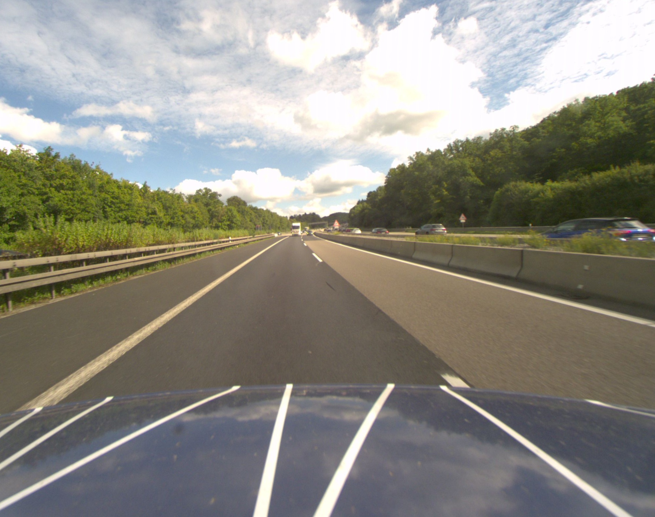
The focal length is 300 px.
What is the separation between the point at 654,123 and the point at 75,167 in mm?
107137

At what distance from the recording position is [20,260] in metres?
8.07

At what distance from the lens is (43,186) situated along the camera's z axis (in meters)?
27.7

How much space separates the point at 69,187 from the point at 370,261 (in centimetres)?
3619

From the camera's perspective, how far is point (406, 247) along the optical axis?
16.9 metres

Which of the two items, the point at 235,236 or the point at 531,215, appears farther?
the point at 531,215

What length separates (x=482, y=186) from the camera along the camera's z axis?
277 ft

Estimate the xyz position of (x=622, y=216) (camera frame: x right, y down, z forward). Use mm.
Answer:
(31399, -4804, 36680)

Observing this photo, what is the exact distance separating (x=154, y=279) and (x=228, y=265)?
469 centimetres

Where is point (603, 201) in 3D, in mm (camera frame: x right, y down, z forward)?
(30827, -6719, 38129)

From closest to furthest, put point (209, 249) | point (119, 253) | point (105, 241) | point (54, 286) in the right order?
point (54, 286)
point (105, 241)
point (119, 253)
point (209, 249)

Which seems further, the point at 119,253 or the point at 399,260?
the point at 399,260

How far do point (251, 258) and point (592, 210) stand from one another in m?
41.2

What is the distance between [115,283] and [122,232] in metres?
2.05

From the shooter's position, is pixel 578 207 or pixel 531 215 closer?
pixel 578 207

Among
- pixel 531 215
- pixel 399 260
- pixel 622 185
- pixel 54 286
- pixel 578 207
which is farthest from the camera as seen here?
pixel 531 215

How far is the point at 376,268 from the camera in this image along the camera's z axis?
43.5ft

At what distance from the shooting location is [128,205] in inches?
1660

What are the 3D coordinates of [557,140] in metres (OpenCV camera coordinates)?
(56.58, -29.98, 80.98)

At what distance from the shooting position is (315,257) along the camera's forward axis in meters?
19.0

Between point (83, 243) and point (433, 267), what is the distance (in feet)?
43.7

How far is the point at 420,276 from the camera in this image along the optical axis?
35.8 feet

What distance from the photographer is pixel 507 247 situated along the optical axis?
11.7 metres
